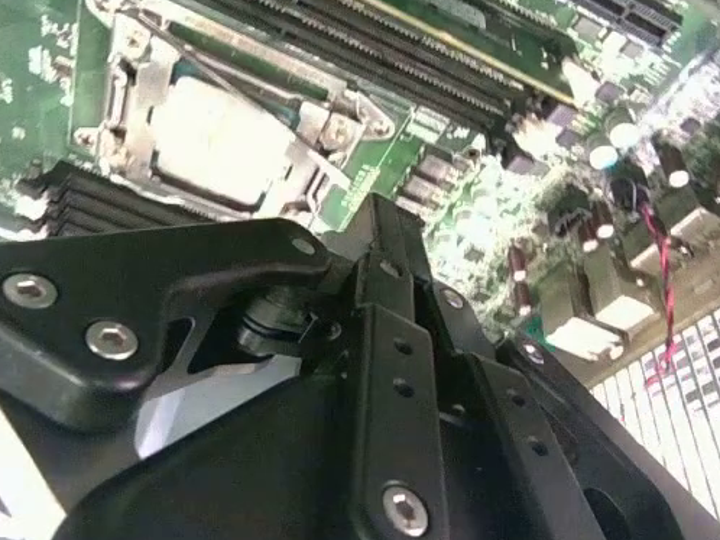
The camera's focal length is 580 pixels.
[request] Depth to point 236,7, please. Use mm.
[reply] 165 millimeters
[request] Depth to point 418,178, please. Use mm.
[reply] 199 millimeters
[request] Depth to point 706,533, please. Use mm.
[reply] 88 millimeters
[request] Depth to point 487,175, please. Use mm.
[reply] 204 millimeters
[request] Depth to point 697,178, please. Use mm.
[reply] 193 millimeters
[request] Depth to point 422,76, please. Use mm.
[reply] 177 millimeters
